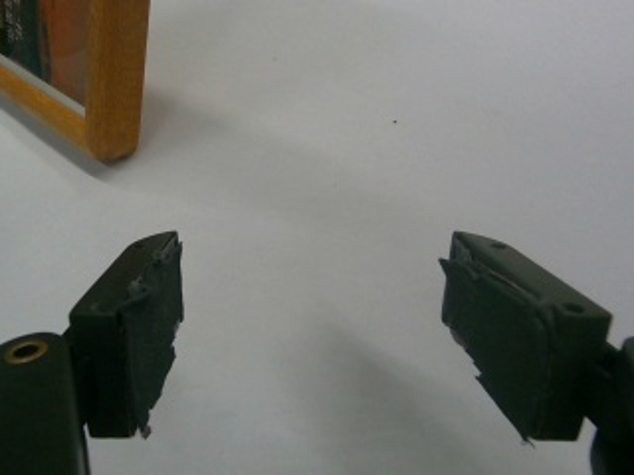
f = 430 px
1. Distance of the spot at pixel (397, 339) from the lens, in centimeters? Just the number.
13.8
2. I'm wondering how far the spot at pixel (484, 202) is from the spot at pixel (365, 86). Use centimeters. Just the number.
9.0
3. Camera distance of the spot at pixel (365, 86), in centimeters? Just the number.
22.3
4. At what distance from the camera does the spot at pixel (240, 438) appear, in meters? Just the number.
0.119
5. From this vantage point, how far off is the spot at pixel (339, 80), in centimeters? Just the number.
22.6
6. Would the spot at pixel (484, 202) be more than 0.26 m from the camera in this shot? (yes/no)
No
